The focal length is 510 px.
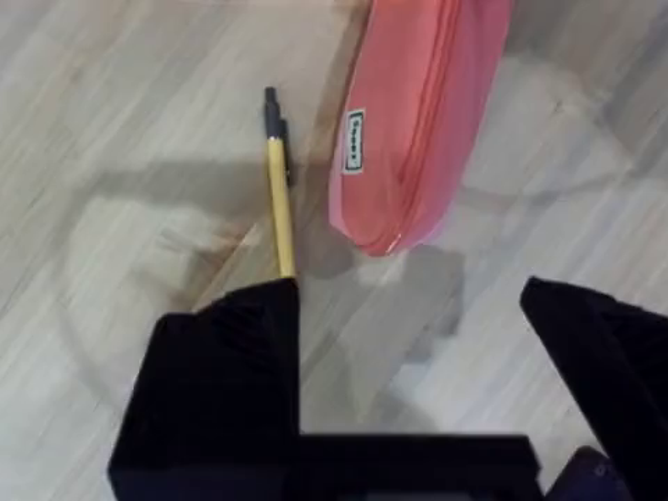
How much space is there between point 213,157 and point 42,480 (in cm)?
23.6

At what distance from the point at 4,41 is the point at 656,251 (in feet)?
1.536

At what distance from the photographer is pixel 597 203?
0.380 m

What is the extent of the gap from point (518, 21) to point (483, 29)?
0.087 meters

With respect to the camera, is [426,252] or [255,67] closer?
[255,67]

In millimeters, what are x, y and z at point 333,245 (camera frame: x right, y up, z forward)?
(-1, 3, 345)

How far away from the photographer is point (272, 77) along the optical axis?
33.4 cm

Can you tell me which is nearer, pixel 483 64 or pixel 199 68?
pixel 483 64

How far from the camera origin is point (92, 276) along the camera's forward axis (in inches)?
12.41

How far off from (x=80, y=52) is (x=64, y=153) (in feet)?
0.213

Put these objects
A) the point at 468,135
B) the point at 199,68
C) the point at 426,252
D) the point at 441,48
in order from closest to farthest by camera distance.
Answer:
1. the point at 441,48
2. the point at 468,135
3. the point at 199,68
4. the point at 426,252

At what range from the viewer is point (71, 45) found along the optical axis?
0.310m

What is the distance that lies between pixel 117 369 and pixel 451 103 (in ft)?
0.848

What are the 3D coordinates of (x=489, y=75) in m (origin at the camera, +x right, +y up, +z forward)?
(0.093, 0.105, 0.314)

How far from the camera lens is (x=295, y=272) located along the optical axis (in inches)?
13.38

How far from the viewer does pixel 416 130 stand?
26.3 cm

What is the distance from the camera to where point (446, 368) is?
1.191 feet

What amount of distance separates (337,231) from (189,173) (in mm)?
105

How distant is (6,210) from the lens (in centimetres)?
30.5

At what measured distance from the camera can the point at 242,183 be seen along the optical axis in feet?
1.089

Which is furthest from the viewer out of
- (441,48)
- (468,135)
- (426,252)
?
(426,252)

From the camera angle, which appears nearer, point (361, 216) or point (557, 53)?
point (361, 216)

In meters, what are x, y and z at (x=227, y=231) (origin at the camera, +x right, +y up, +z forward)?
(-0.071, 0.012, 0.331)
